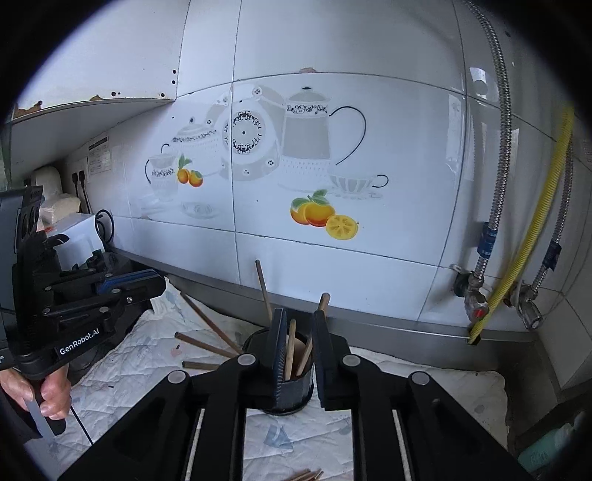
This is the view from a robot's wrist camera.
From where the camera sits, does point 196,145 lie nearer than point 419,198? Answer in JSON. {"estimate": false}
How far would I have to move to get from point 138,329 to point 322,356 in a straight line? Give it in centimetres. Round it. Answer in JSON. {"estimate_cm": 53}
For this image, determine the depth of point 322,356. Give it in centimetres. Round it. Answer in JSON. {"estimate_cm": 8}
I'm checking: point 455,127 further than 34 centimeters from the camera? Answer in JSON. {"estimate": false}
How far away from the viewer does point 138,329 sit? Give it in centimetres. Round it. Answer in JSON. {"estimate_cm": 42}
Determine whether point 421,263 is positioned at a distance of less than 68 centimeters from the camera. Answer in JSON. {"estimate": true}
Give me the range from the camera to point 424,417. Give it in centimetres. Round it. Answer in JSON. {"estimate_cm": 5}
